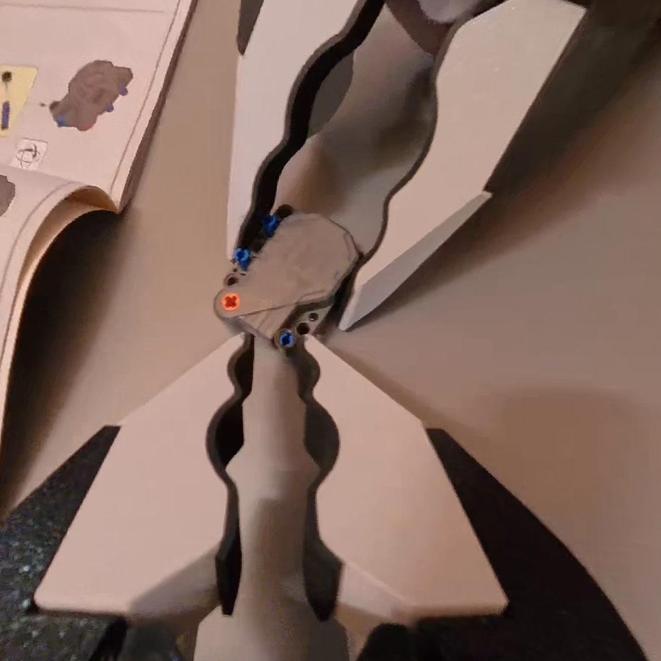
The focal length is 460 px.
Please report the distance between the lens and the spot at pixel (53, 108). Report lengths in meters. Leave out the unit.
0.216
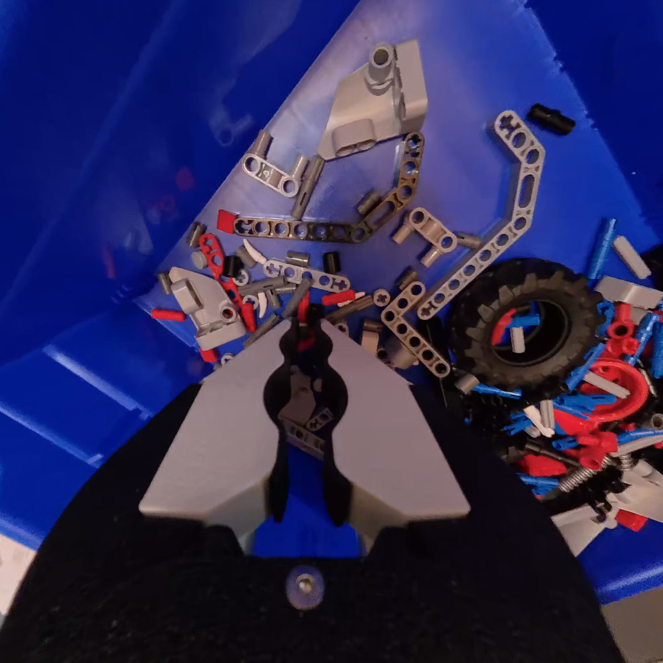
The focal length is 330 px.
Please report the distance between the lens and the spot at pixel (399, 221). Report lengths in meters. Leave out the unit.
0.149
